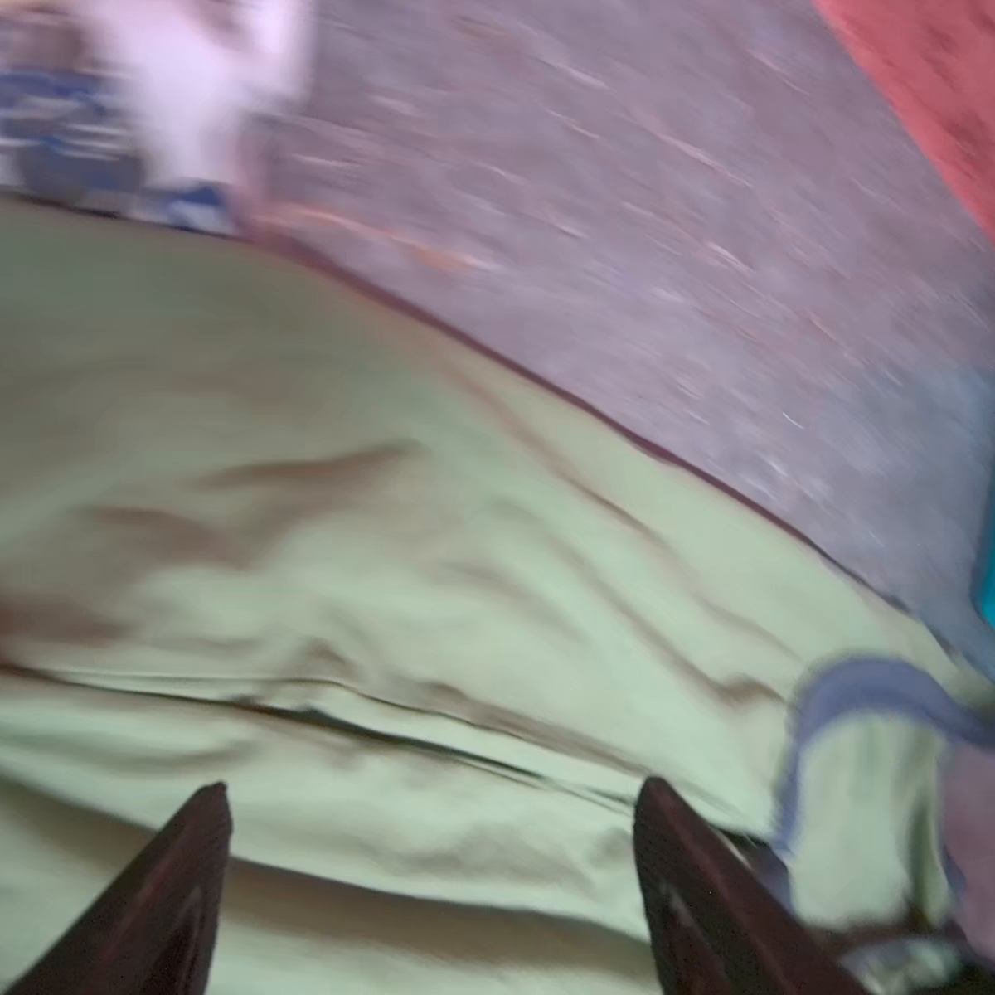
How far apart sideways are the gripper tips and the green cloth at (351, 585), and in what direction? Answer: 27 millimeters to the left
After going 54 millimeters forward, am I still short of the green cloth? True or false? Answer: true
